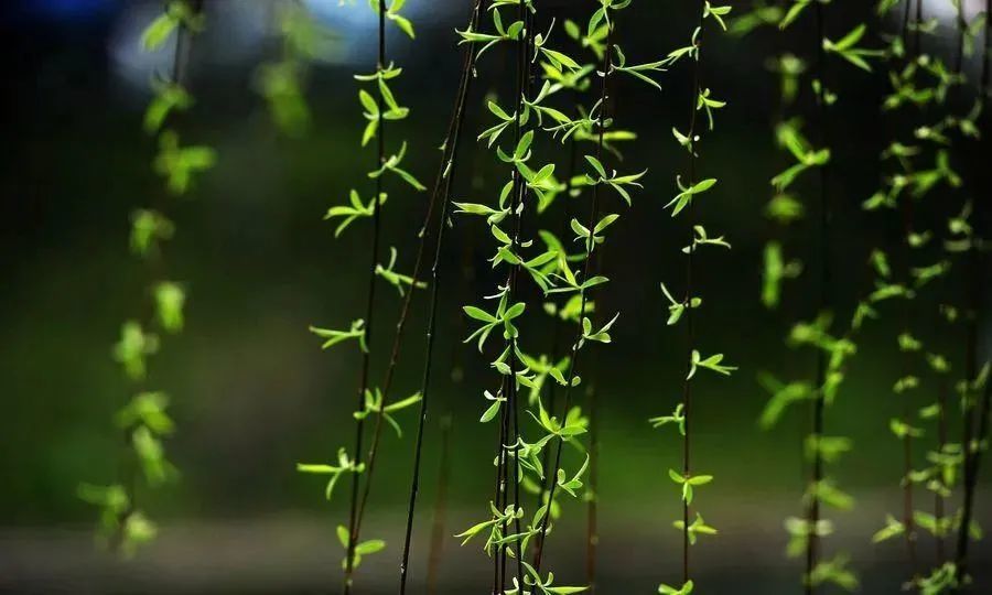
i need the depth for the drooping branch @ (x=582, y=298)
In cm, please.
Roughly 56 cm
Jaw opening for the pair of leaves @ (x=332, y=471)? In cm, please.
Roughly 3 cm
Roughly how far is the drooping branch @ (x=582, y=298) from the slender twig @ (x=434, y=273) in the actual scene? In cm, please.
Roughly 7 cm
